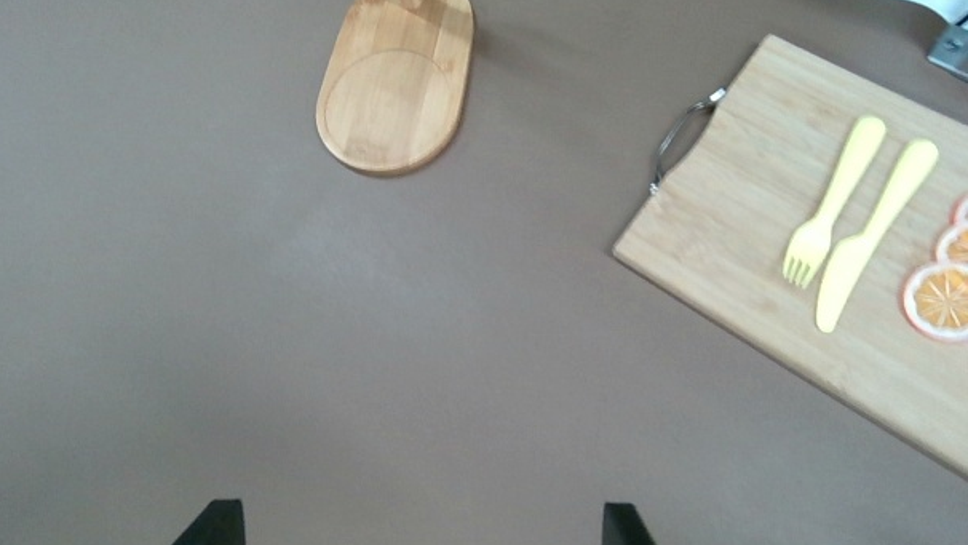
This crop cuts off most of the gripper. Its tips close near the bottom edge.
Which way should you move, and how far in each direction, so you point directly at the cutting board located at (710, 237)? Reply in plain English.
Slide 0.205 metres right and 0.086 metres up.
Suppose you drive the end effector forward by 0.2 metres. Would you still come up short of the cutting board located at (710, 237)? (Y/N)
Y
